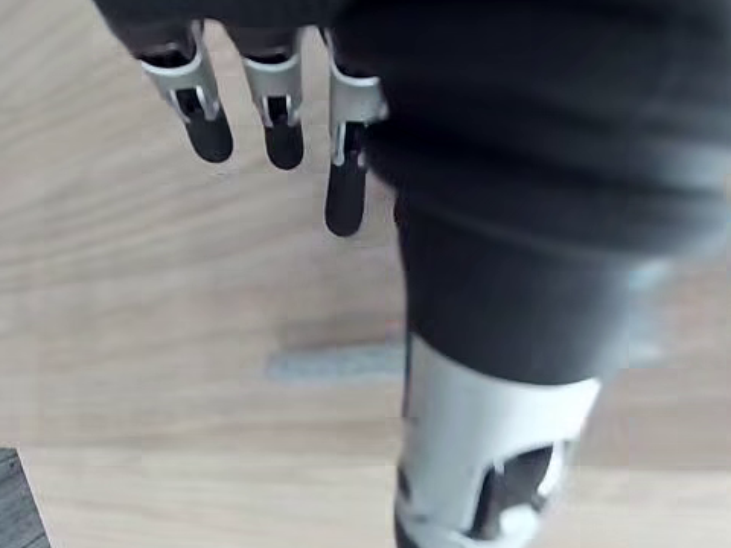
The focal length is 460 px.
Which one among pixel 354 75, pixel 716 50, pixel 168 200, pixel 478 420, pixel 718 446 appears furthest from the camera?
pixel 168 200

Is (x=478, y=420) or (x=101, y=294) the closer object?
(x=478, y=420)

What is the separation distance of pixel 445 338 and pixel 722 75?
0.040 meters

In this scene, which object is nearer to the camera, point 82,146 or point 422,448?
point 422,448

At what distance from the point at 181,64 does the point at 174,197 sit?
17.8 cm

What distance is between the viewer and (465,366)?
62 mm

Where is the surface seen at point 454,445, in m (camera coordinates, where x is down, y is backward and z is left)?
(0.025, -0.068, -0.013)

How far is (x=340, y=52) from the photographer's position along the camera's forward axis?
2.26 inches

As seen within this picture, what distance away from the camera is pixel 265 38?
0.104m

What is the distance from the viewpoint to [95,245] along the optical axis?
0.311 metres

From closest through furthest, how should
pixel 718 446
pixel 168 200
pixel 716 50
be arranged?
pixel 716 50
pixel 718 446
pixel 168 200

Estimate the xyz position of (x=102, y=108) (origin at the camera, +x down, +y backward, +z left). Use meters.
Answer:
(-0.099, -0.267, 0.157)

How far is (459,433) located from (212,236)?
221 millimetres

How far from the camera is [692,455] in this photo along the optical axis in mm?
139

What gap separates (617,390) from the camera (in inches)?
5.55

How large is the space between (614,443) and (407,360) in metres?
0.108

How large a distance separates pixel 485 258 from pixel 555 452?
0.108 feet

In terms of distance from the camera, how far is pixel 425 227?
60 mm

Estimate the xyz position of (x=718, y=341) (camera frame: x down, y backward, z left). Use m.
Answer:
(0.018, -0.130, -0.096)

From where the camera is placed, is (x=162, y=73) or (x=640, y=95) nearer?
(x=640, y=95)

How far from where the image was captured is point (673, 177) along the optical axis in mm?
49

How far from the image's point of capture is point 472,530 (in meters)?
0.076

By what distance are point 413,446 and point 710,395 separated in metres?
0.106
